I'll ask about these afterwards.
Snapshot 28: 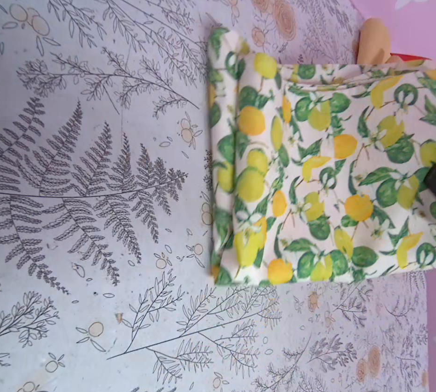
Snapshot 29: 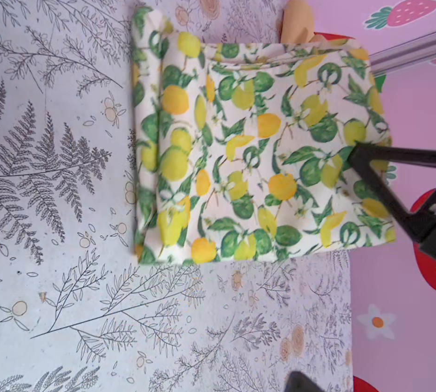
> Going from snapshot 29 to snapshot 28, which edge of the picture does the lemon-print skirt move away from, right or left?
left
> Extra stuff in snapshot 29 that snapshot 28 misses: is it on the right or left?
right
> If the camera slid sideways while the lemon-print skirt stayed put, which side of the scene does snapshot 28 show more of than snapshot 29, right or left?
left
